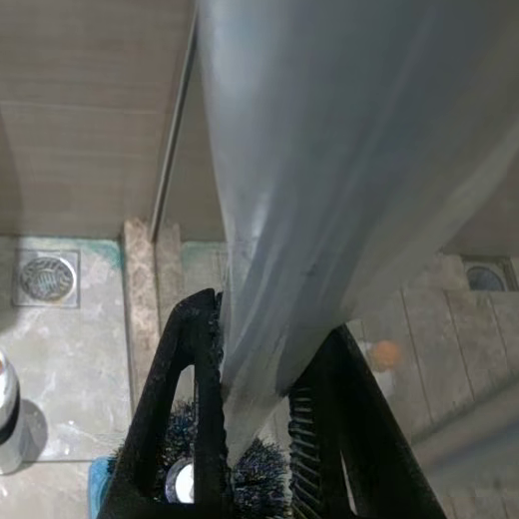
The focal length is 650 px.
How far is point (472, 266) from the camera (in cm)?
112.6
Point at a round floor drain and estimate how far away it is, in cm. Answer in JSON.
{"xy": [48, 278], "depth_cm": 99.5}
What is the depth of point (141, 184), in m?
0.917
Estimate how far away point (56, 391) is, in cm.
91.5
